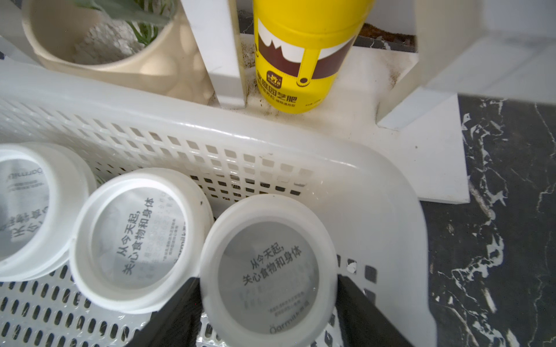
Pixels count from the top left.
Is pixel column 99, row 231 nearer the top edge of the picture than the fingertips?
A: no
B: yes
B
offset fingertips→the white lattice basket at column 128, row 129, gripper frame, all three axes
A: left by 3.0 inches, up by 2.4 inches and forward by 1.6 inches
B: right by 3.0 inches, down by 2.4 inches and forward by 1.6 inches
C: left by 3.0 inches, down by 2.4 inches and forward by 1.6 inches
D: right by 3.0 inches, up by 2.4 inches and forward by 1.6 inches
A
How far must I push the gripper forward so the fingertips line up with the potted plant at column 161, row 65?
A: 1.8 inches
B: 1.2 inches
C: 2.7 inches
C
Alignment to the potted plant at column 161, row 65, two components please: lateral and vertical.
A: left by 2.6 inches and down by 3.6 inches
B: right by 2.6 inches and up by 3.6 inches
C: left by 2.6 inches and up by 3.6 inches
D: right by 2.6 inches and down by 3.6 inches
C
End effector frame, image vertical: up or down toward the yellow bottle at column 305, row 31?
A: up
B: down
A
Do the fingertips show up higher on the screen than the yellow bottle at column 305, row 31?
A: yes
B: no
B
